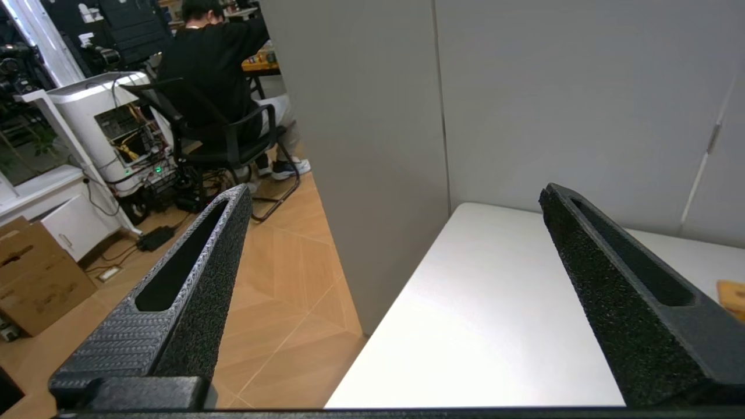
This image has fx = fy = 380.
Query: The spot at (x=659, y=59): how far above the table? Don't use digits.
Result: Two hundred ninety-two millimetres.
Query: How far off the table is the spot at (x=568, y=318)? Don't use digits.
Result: Zero millimetres.
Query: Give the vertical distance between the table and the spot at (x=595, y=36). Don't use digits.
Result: Three hundred twenty-eight millimetres.
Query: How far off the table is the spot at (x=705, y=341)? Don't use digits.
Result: Four hundred nineteen millimetres.
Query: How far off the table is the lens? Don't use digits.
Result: Four hundred eighty-eight millimetres.
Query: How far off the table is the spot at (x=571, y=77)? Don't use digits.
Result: Two hundred seventy millimetres.
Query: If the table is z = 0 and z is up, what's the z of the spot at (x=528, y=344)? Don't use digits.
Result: Zero millimetres.
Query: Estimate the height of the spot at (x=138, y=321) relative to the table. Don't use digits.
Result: Four hundred thirty-seven millimetres.
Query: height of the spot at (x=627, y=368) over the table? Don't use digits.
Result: Four hundred one millimetres.
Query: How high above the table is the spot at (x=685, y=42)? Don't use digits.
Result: Three hundred fourteen millimetres.
